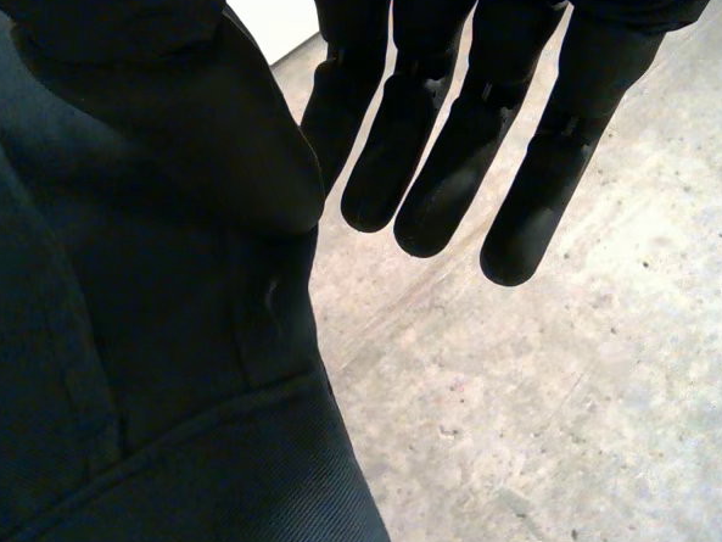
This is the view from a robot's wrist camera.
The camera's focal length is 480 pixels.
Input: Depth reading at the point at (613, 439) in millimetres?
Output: 621 mm
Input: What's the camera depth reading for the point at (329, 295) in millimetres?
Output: 765 mm
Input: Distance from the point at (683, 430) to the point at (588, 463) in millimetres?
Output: 131 mm
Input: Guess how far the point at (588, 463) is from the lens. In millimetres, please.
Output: 614 mm
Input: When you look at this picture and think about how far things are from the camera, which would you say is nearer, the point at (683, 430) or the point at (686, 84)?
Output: the point at (683, 430)
